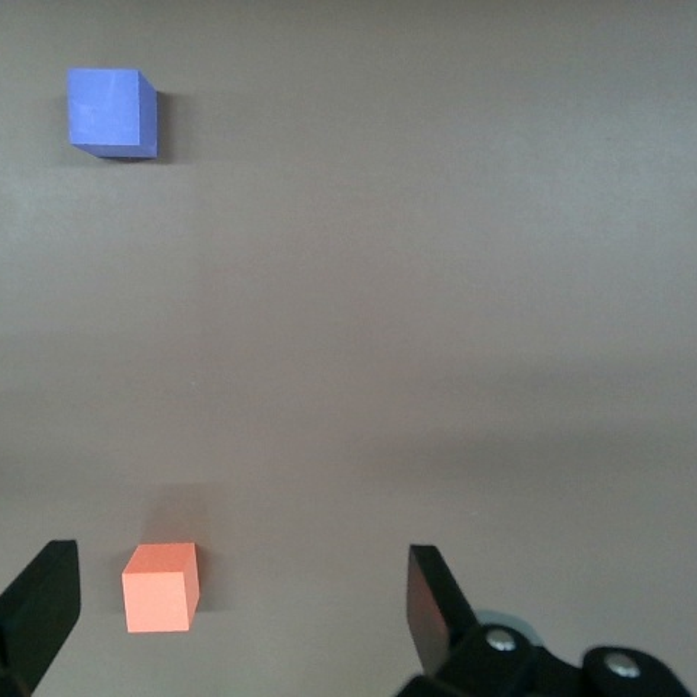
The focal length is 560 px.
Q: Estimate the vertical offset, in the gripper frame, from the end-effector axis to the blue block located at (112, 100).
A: 22.8 centimetres up
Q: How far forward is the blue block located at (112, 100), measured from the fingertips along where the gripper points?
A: 32.0 centimetres
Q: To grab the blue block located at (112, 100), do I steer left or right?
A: left
